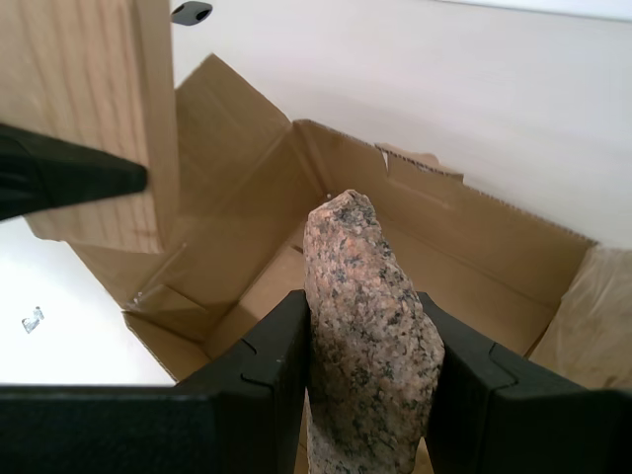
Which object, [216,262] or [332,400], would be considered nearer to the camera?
[332,400]

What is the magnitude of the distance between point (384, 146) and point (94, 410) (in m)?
0.249

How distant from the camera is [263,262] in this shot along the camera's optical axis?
0.358m

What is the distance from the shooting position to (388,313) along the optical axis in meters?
0.076

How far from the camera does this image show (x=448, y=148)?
0.384m

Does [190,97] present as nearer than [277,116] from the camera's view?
Yes

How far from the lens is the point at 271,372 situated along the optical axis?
0.205 feet

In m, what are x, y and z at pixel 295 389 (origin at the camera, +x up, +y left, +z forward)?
(-0.030, 0.006, 0.077)

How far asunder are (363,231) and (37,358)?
1.506ft

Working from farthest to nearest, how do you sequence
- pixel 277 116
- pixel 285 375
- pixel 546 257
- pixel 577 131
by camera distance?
pixel 577 131, pixel 277 116, pixel 546 257, pixel 285 375

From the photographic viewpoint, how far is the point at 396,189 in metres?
0.301

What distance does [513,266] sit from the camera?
28.3cm

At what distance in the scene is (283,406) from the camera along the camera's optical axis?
67mm

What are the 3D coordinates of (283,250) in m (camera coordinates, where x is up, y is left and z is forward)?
(-0.009, 0.040, 0.370)

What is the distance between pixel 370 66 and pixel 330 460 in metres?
0.470

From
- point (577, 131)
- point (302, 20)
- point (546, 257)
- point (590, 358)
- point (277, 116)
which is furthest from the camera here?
point (302, 20)

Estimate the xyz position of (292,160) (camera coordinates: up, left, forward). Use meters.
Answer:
(0.069, 0.027, 0.325)

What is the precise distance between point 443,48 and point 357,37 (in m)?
0.121

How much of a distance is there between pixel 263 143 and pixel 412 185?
0.117 metres

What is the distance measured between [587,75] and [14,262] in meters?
0.693

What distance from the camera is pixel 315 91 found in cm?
48.1

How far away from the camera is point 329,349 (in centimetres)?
8.5

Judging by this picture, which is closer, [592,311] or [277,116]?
[592,311]
